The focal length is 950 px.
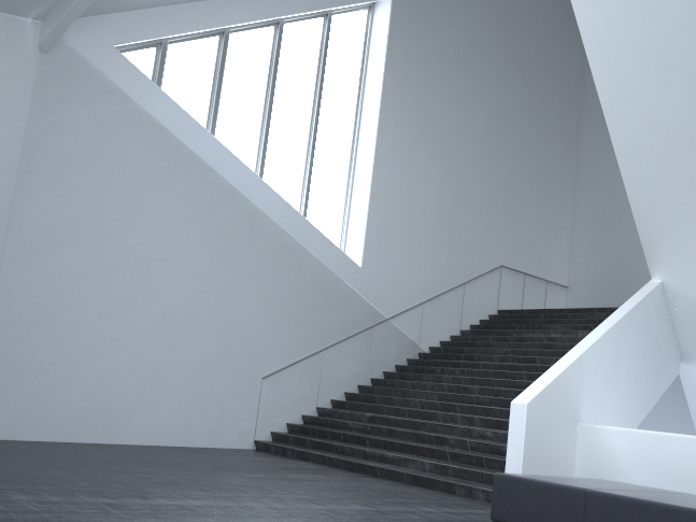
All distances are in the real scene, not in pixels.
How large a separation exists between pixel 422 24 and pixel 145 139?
8090 millimetres

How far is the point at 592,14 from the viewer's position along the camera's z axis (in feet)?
43.2

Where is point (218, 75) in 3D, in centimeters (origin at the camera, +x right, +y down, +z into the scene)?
(-233, -336, 1737)

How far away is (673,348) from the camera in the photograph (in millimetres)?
17410

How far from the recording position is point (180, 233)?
16.1 m

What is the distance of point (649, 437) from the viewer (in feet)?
39.7

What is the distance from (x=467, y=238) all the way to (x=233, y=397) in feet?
25.5

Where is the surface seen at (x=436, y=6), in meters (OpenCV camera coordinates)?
(2.01, -5.78, 21.47)

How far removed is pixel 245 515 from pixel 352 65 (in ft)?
43.9

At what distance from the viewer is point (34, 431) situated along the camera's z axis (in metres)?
14.2

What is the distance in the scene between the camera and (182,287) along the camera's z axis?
635 inches

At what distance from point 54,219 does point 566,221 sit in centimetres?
1547

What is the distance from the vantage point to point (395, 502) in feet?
35.6

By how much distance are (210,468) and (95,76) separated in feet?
20.8

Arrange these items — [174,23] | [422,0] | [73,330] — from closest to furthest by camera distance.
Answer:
[73,330], [174,23], [422,0]

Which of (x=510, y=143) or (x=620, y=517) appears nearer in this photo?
(x=620, y=517)

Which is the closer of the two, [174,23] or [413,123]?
[174,23]

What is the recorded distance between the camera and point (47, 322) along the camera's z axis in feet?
46.9

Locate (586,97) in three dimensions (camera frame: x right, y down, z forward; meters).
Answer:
(6.75, -4.62, 26.48)

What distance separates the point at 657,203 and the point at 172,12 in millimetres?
8594

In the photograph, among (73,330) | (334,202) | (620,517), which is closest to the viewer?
(620,517)

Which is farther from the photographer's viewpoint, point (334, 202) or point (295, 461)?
point (334, 202)

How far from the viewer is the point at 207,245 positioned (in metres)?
16.5
